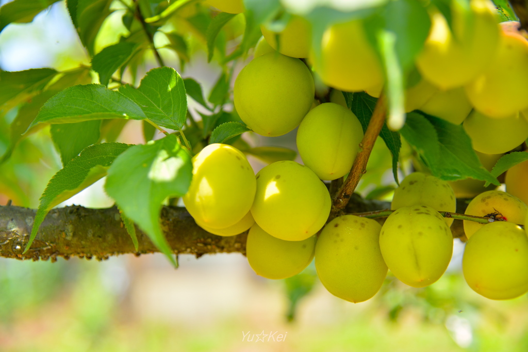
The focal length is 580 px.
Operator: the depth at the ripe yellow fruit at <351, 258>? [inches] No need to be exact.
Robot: about 11in
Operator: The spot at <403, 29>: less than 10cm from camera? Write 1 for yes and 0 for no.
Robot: 0
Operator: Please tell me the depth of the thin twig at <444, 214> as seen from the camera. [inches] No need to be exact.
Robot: about 12in
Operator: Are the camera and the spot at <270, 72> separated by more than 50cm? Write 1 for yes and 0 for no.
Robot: 0
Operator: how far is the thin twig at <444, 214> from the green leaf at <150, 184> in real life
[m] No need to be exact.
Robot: about 0.16m
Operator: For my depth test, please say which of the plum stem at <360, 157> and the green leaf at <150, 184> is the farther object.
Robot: the plum stem
